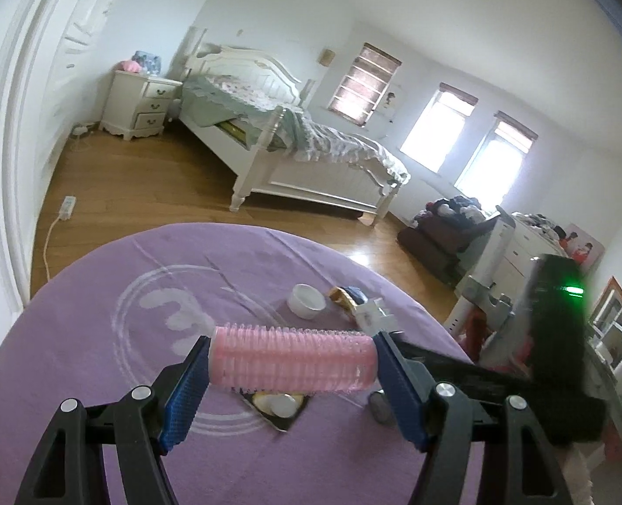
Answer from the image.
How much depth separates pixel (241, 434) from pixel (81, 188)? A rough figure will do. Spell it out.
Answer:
ninety-three centimetres
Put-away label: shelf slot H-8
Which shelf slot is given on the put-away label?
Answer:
The label gives shelf slot H-8.
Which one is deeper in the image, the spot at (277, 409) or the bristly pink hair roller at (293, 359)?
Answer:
the spot at (277, 409)
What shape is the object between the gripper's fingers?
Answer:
A cylinder
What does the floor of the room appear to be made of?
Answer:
The floor appears to be made of wood.
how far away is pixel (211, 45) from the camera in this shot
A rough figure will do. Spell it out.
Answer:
two hundred thirty-six centimetres
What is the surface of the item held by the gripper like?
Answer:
It is covered in rows of small bristles or spikes.
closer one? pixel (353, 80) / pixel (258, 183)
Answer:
pixel (258, 183)
